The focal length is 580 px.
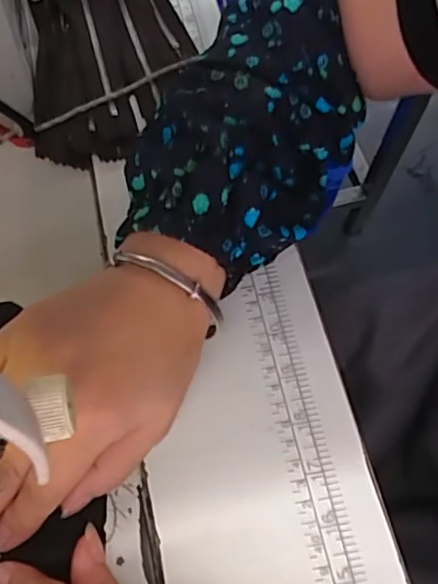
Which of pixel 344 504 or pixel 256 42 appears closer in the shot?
pixel 344 504

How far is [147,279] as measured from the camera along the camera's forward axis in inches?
10.37

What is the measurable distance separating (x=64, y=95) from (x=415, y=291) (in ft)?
1.108

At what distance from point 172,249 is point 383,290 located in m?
0.319

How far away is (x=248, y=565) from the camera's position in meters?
0.271

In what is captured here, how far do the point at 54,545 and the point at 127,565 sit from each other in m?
0.036

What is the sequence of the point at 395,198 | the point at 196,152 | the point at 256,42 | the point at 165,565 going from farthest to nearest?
1. the point at 395,198
2. the point at 256,42
3. the point at 196,152
4. the point at 165,565

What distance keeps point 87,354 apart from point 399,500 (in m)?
0.329

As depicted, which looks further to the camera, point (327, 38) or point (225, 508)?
point (327, 38)

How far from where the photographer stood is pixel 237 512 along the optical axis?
0.920 feet

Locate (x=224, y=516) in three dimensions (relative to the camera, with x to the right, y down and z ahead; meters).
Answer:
(0.002, 0.110, 0.279)

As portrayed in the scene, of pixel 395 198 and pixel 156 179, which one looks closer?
pixel 156 179

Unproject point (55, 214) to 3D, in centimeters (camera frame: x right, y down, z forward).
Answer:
(-10.1, -4.7, 34.8)

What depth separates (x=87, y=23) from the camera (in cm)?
39.9

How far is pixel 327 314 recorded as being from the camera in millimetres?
527

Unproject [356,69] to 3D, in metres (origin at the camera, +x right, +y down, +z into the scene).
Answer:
(0.078, -0.127, 0.347)

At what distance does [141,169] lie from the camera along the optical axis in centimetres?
30.3

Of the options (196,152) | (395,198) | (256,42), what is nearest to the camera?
(196,152)

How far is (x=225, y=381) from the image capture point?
0.308 meters

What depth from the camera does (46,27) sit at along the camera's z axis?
412 millimetres

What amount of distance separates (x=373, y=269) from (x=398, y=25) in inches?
37.82

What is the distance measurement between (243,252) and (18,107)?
0.188 m

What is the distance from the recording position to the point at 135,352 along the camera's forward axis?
250 millimetres
